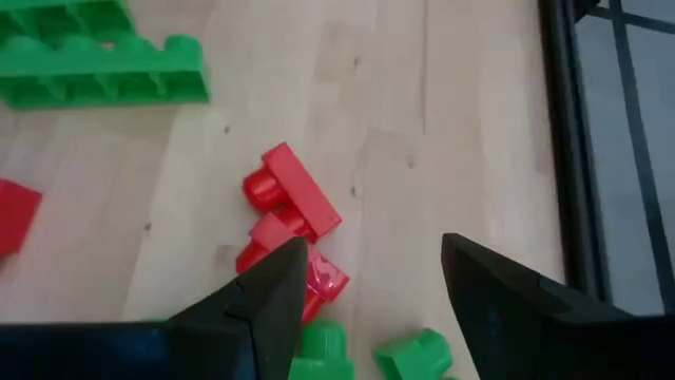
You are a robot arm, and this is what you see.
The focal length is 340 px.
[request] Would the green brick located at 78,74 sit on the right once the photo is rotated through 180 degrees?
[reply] yes
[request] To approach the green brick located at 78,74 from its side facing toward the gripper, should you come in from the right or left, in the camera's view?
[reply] right
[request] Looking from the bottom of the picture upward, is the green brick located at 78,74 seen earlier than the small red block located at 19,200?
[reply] no
